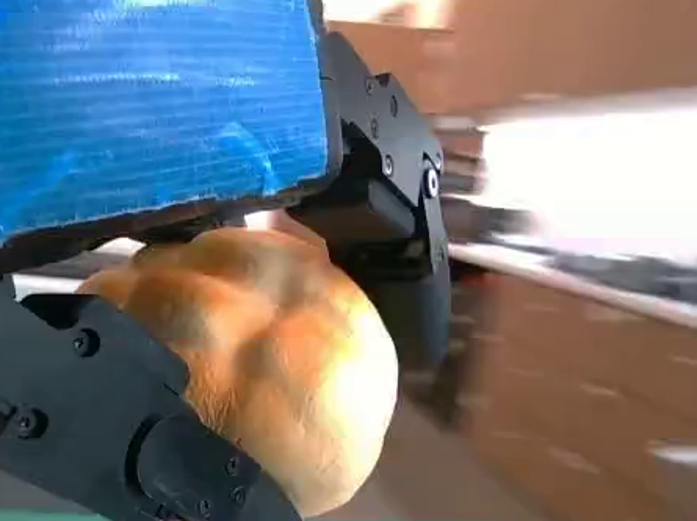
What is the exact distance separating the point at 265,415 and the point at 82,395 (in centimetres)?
4.2

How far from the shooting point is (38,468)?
0.244 feet

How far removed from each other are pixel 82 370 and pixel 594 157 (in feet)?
8.37

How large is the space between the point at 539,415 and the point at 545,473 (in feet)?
0.65

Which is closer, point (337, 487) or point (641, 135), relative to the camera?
point (337, 487)

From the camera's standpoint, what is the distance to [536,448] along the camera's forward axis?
7.035ft

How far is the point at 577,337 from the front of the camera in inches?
82.28

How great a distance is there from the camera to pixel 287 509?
0.12 meters

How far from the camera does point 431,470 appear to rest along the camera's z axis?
2258mm

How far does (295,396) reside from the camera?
0.12 m

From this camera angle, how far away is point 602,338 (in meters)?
2.00

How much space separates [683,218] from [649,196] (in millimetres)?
160

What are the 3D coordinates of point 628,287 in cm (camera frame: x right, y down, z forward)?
(96.9, 9.4, 214.8)

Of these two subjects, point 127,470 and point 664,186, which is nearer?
point 127,470

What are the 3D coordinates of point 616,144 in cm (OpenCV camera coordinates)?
(98.6, -42.5, 231.3)

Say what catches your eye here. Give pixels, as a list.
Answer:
- pale round bread roll (282, 365)

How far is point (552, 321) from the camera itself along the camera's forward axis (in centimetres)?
220.6
